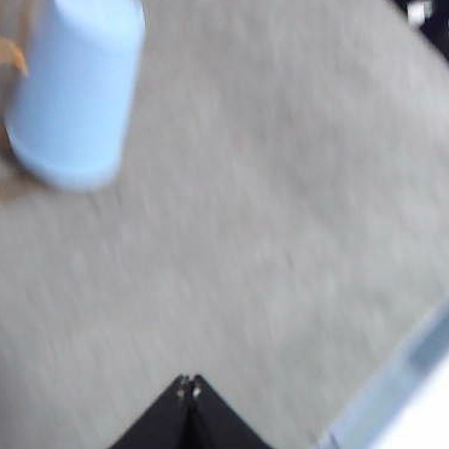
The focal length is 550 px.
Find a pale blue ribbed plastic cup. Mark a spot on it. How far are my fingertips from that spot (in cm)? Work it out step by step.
Where the fingertips would meet: pixel (188, 393), depth ≈ 13.3 cm
Pale blue ribbed plastic cup: pixel (71, 106), depth ≈ 35.2 cm
Forward = object depth − fingertip depth = 35.2 − 13.3 = 21.9 cm
Right of the fingertips ≈ -7.5 cm
Down from the fingertips ≈ -14.0 cm
Total distance = √(forward² + right² + down²) = √(21.9² + (-7.5)² + (-14.0)²) = 27.1 cm
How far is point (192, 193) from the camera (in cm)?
49.9
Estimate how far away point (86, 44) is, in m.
0.320
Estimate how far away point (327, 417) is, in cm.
43.9
